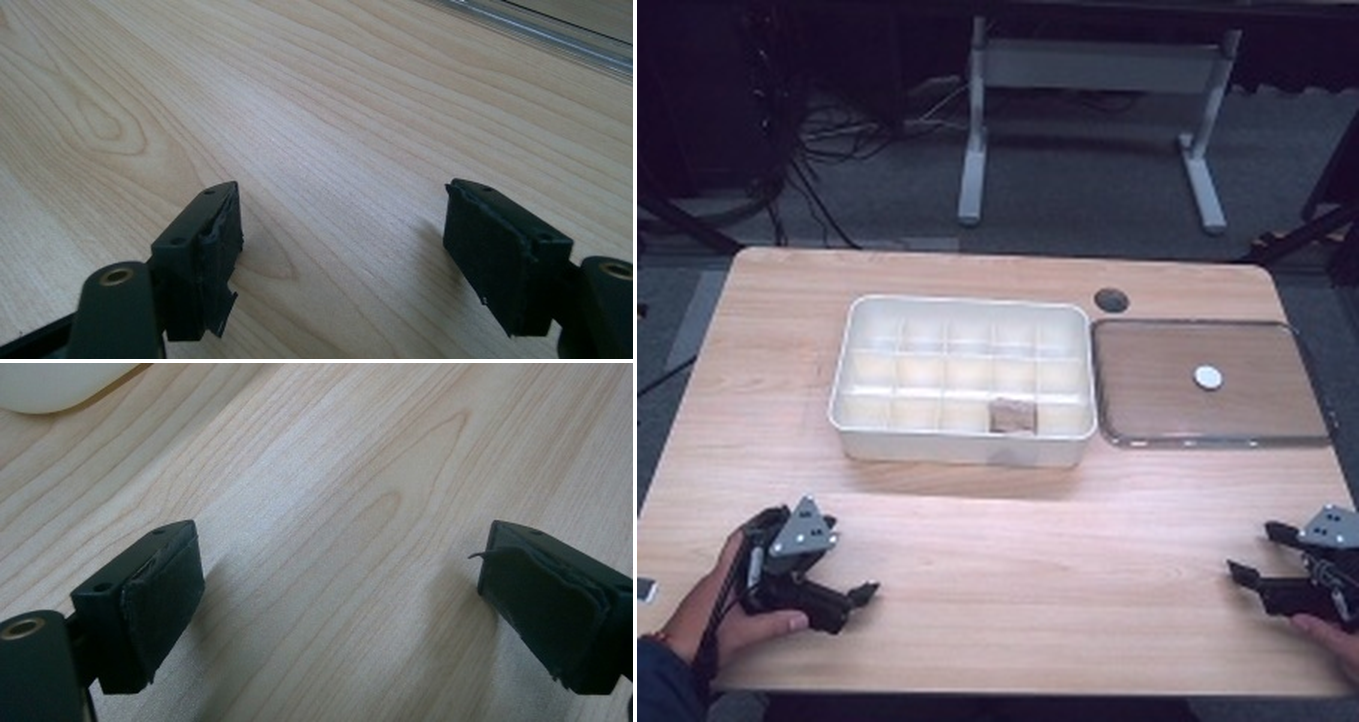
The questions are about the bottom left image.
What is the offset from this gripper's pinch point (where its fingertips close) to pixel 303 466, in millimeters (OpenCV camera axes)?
(-15, -29, 6)

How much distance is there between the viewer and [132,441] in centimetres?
12.2

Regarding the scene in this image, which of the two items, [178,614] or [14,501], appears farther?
[14,501]

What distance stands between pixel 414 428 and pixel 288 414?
49 mm

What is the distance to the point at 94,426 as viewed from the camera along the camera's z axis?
0.412ft

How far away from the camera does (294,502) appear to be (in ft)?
0.367

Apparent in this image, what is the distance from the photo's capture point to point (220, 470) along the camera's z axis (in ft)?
0.385

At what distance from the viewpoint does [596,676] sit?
61mm

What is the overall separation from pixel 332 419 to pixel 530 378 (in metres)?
0.087

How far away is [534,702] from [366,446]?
9.5cm

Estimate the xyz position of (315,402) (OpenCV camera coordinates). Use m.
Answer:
(0.000, -0.056, 0.130)

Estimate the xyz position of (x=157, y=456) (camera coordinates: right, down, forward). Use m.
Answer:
(-0.059, -0.032, 0.120)

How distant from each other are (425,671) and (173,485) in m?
0.102

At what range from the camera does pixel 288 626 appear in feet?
0.313

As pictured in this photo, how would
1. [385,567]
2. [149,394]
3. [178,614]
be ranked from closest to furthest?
[178,614] < [385,567] < [149,394]

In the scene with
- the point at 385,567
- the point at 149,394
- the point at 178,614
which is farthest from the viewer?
the point at 149,394

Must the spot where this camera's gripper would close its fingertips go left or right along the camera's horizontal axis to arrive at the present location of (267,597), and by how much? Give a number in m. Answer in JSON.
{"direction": "left", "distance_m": 0.025}

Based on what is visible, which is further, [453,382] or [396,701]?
[453,382]

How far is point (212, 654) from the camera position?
92mm

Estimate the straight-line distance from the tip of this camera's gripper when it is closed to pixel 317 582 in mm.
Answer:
18

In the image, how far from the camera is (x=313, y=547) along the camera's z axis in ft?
0.345

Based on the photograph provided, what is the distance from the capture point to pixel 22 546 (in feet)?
0.346

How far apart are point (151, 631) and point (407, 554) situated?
75mm

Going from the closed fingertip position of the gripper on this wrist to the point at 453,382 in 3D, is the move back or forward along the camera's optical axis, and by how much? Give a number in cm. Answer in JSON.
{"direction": "forward", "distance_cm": 2.3}

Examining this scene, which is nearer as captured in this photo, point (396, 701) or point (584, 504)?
point (396, 701)

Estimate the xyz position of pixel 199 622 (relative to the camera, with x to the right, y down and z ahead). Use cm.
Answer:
(-3.5, 2.4, 9.6)

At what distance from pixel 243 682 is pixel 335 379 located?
0.119 m
